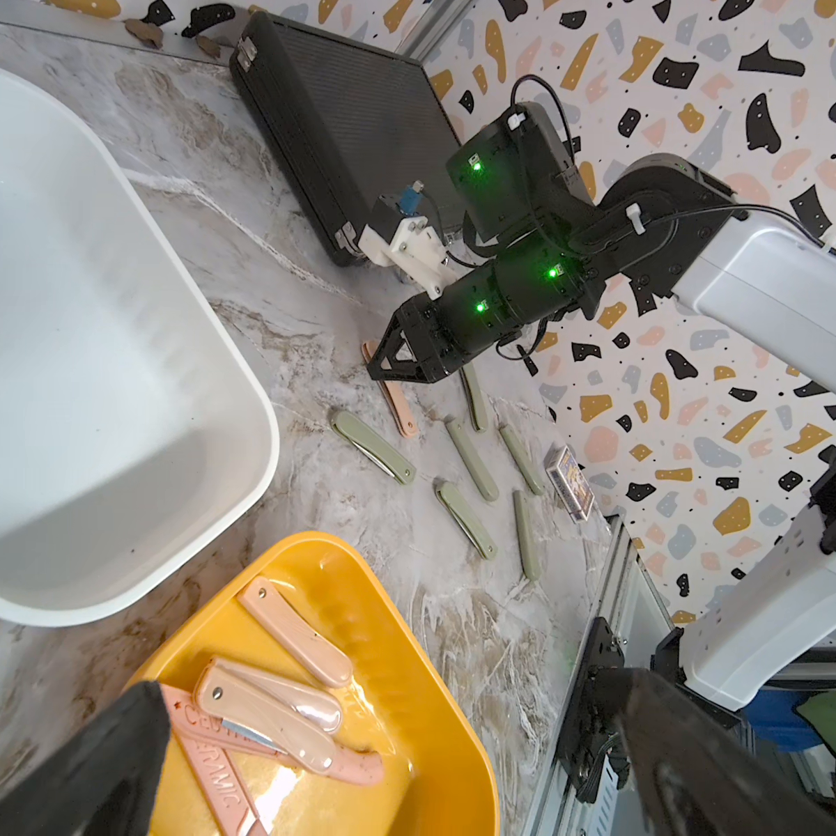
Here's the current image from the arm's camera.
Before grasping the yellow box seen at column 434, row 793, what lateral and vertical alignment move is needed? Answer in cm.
Right 2.7 cm; down 27.2 cm.
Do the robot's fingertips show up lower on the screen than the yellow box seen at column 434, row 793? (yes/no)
No.
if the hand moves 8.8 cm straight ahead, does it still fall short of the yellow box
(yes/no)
Yes.
